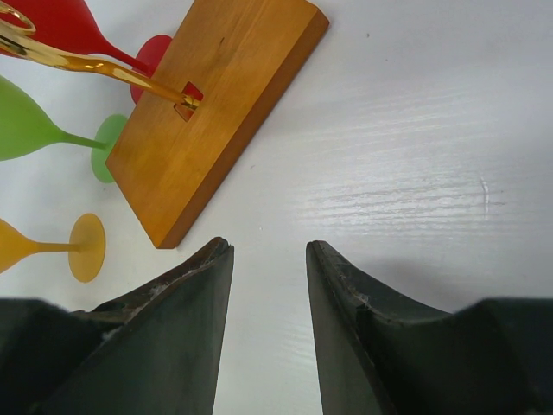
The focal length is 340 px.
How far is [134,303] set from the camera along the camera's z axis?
0.08 metres

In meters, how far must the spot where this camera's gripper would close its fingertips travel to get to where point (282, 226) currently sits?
0.09

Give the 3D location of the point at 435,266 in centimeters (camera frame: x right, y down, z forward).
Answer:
(8.6, 3.3, 17.9)

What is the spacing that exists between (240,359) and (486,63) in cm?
23.8

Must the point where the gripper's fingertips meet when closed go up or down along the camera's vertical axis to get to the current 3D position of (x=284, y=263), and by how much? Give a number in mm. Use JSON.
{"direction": "down", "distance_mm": 21}

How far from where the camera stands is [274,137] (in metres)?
0.25

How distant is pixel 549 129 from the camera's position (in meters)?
0.16

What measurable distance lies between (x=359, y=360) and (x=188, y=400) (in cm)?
4.4

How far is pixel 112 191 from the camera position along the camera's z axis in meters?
0.35

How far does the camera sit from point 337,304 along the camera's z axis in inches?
3.44

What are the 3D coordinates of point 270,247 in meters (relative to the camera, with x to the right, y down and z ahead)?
(-0.002, 0.030, 0.238)

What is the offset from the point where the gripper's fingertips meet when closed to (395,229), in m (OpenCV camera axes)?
(0.071, -0.005, 0.043)

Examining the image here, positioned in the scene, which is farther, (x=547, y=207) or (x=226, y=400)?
(x=226, y=400)

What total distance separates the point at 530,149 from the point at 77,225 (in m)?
0.42

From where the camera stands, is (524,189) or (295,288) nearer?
(524,189)

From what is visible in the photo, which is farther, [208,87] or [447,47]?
[208,87]

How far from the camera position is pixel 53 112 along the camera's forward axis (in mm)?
455

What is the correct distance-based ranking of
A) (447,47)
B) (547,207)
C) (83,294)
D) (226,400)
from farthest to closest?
(83,294), (226,400), (447,47), (547,207)

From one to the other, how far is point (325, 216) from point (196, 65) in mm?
163

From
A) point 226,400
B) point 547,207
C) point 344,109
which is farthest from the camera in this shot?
point 226,400

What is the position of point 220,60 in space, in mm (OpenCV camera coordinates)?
(-41, -110, 258)

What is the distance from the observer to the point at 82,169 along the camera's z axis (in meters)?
0.40

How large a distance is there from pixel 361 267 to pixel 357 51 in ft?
0.45

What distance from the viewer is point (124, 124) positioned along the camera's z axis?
1.151 feet

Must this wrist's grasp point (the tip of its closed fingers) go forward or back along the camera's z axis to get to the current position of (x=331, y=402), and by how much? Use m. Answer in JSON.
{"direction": "back", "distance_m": 0.054}

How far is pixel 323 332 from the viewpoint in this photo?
108 millimetres
